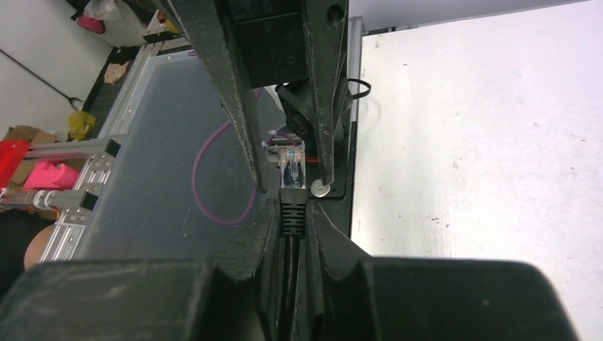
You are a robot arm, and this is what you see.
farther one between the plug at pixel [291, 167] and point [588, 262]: point [588, 262]
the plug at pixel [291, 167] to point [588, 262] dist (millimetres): 377
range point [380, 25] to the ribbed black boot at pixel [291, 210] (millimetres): 586
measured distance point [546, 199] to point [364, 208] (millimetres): 218
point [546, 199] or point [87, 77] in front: point [546, 199]
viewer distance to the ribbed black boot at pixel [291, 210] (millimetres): 140
